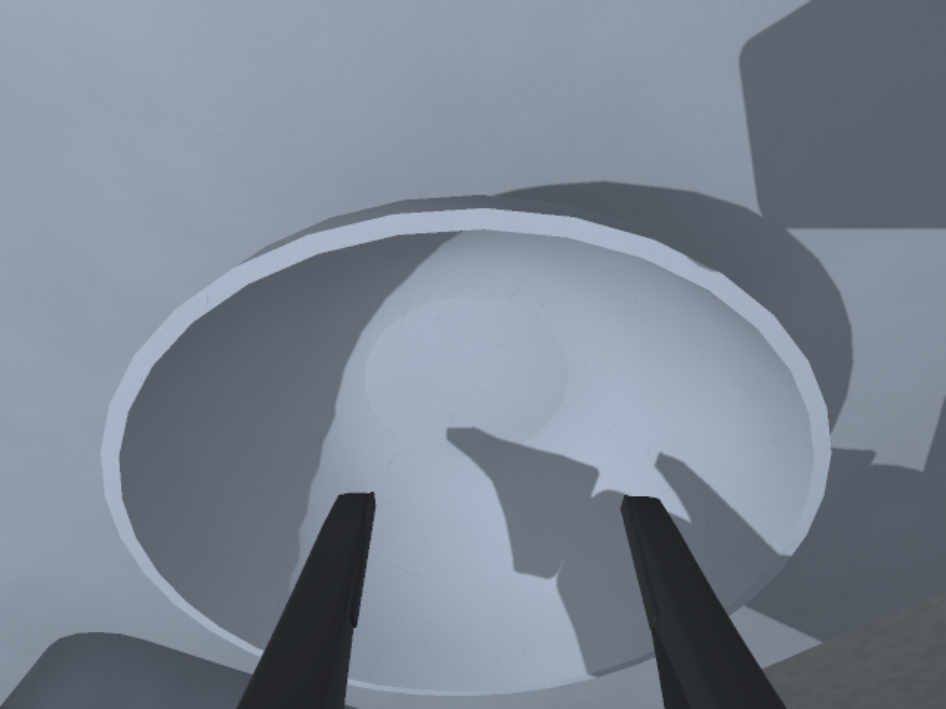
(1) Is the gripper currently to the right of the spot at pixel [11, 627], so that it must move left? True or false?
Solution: true
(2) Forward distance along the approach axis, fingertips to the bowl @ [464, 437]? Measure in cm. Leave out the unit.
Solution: 3.5
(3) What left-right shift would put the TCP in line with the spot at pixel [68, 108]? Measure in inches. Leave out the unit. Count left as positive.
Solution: +3.5
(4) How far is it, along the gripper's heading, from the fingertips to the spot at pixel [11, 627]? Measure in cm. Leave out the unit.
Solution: 3.1
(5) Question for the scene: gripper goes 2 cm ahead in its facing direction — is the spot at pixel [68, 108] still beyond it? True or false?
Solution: true
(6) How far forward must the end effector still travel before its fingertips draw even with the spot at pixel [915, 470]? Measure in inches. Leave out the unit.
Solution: 1.6
